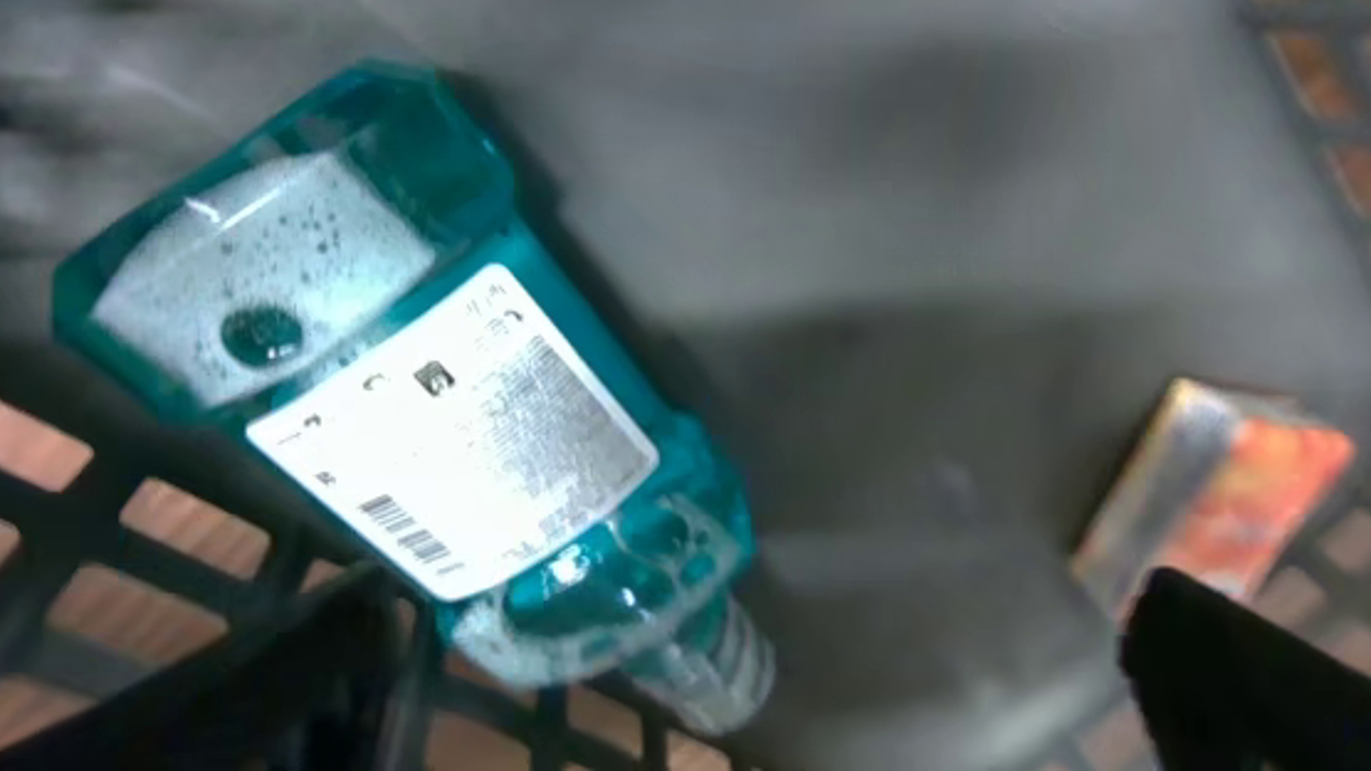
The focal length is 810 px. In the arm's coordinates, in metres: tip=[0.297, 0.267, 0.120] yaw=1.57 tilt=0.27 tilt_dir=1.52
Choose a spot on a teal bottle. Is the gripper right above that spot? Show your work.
Teal bottle: at (332, 305)
Where the gripper would land: (633, 271)
Error right in the image ≈ -0.056 m
Error up in the image ≈ 0.013 m, after correcting for the viewing angle (in raw pixels, the point is below the landing spot)
Image right, in the arm's axes = (cos(yaw), sin(yaw)) = (cos(1.57), sin(1.57)) = (0.001, 1.000)
Image up, in the arm's axes = (-sin(yaw), cos(yaw)) = (-1.000, 0.001)
Move = error right × image right + error up × image up = -0.056 × (0.001, 1.000) + 0.013 × (-1.000, 0.001) = (-0.013, -0.056) m
Target = tip + move = (0.297, 0.267) + (-0.013, -0.056) = (0.284, 0.211) m
Distance to move = √((-0.013)² + (-0.056)²) = 0.057 m
Lined up (within 0.02 m)? 0.057 ≥ 0.02, so no
